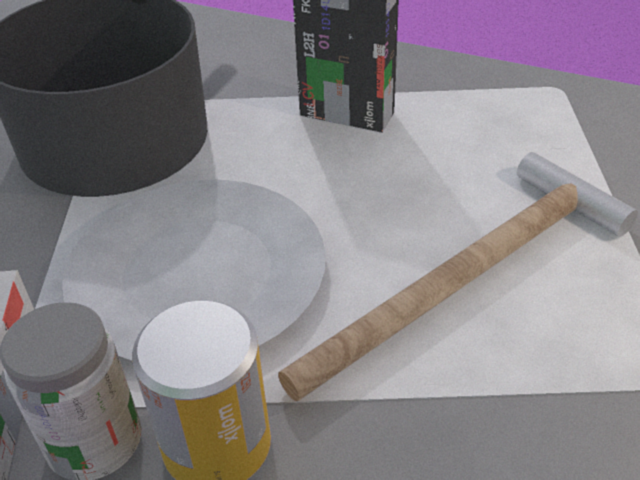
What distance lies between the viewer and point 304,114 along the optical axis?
31.95 inches

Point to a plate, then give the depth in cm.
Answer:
(197, 257), 65.8 cm

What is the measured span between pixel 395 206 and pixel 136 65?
0.346 metres

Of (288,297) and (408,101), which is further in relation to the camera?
(408,101)

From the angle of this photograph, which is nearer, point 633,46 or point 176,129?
point 176,129

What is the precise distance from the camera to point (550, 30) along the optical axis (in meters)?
2.162

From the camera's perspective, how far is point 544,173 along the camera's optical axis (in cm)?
69.5

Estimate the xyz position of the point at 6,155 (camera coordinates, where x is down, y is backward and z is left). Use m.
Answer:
(-0.086, -0.784, 0.318)

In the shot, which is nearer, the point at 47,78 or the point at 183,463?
the point at 183,463

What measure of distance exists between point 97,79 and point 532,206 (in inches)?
19.39

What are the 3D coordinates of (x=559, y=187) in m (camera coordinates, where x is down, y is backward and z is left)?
(-0.046, -0.680, -0.211)

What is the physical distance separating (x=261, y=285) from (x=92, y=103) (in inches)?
8.40

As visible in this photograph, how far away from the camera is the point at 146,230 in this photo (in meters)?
0.681

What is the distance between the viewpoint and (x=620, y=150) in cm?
75.6

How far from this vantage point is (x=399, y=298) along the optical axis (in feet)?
1.926

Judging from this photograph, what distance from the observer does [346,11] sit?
2.337 feet

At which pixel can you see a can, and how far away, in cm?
(204, 391), 43.0 cm

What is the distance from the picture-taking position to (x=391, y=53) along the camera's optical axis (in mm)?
748

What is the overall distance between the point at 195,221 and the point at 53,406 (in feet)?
0.893
